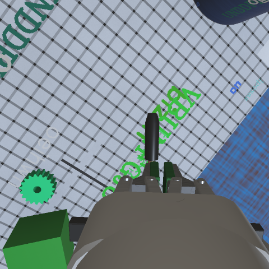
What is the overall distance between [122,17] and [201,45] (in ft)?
0.215

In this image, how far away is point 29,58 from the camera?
0.551ft

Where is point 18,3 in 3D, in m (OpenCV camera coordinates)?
(-0.077, -0.087, 0.160)

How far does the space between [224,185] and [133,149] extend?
0.317 ft

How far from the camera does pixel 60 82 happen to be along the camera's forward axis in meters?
0.175

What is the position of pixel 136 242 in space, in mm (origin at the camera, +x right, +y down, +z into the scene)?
(1, 28, 61)

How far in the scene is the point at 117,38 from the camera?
174 mm

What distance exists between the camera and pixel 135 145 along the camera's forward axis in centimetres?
19.4

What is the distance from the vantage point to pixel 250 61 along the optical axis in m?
0.194

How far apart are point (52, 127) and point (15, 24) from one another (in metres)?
0.074

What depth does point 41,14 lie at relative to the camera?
0.535 ft

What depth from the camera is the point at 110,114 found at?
0.608 feet

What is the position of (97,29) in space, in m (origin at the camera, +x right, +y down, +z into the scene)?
(-0.026, -0.076, 0.170)

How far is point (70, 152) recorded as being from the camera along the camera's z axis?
18.7 cm

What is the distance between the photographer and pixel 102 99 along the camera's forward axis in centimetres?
18.2

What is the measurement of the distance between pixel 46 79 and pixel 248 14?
14.6 centimetres

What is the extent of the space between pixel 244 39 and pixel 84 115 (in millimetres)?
144
